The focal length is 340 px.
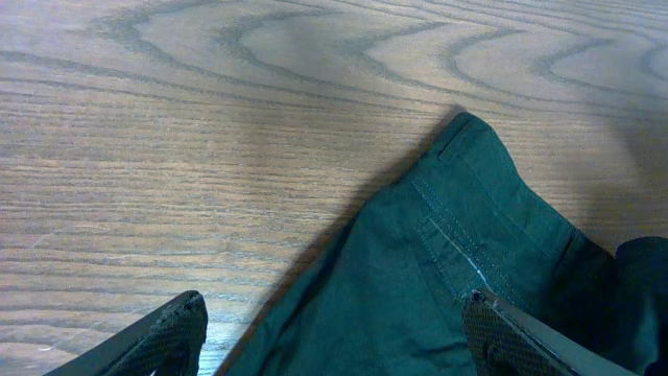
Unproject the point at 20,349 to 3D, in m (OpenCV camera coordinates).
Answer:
(-0.211, 0.107, 0.224)

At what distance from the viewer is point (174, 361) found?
0.081m

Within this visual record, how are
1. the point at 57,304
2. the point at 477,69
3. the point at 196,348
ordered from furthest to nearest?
1. the point at 477,69
2. the point at 57,304
3. the point at 196,348

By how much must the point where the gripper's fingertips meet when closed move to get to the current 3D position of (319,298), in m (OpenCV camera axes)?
(-0.011, 0.047, 0.155)

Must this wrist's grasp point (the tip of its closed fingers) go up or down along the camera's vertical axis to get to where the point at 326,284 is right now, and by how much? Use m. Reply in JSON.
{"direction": "down", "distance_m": 0.038}

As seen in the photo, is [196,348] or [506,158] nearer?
[196,348]

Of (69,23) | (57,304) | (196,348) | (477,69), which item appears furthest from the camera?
(477,69)

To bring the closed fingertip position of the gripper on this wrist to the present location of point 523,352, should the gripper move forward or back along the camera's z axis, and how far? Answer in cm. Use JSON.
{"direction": "back", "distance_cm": 2.7}

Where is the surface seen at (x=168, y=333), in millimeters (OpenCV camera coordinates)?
(-37, 32, 75)

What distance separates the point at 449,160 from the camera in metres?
0.278

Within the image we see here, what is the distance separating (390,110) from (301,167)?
0.099m

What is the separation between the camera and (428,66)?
32.4 centimetres

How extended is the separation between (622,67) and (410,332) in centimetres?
37.3

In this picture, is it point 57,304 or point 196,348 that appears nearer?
point 196,348

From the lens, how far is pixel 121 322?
23.8 centimetres

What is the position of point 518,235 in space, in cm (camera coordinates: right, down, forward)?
(16.2, 4.2, 30.1)

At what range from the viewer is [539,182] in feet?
1.066

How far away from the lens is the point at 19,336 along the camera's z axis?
8.86 inches

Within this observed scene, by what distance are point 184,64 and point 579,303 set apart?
0.400m

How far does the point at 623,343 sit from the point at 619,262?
0.077 meters

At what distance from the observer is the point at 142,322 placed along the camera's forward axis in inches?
2.82

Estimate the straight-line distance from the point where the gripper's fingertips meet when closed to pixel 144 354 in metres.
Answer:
0.047

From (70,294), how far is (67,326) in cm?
2.1

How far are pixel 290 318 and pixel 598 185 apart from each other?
1.067 feet

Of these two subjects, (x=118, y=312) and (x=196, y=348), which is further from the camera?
(x=118, y=312)

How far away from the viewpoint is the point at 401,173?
0.301m

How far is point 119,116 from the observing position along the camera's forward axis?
0.862 feet
